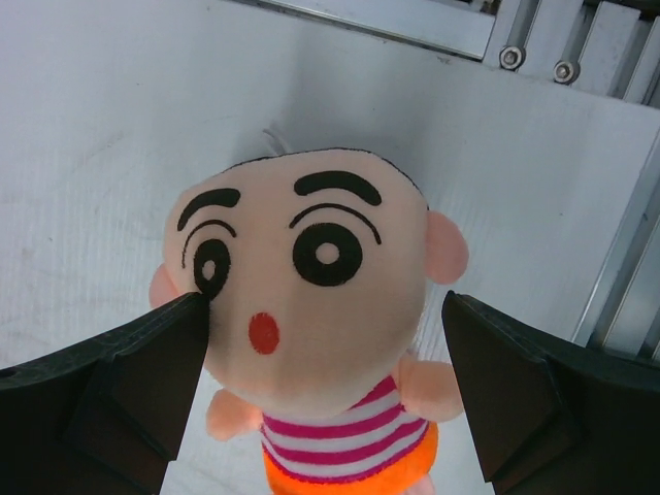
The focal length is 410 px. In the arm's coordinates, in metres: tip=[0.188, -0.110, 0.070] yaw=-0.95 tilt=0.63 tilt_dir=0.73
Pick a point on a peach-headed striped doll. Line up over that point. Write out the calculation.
Peach-headed striped doll: pixel (312, 250)
Going straight down, the gripper lands at: (320, 297)
Offset right in the image ~ -0.001 m
Offset up in the image ~ 0.022 m
Image right, in the arm's axes = (cos(yaw), sin(yaw)) = (cos(-0.95), sin(-0.95)) = (0.582, -0.813)
Image up, in the arm's axes = (-sin(yaw), cos(yaw)) = (0.813, 0.582)
Move = offset right * image right + offset up * image up = -0.001 * (0.582, -0.813) + 0.022 * (0.813, 0.582) = (0.017, 0.014) m
Target = tip + move = (0.188, -0.110) + (0.017, 0.014) = (0.205, -0.096) m
Distance to move = sqrt(0.017**2 + 0.014**2) = 0.022 m
Lined up before moving (within 0.02 m)? 0.022 >= 0.02, so no
